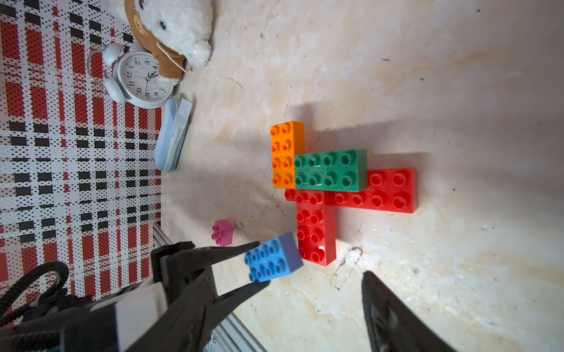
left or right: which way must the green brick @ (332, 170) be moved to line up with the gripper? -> Left
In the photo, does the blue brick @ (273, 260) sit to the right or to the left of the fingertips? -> Left
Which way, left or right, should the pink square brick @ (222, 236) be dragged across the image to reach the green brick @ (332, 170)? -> Right
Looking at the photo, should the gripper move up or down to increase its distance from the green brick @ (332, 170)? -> Down
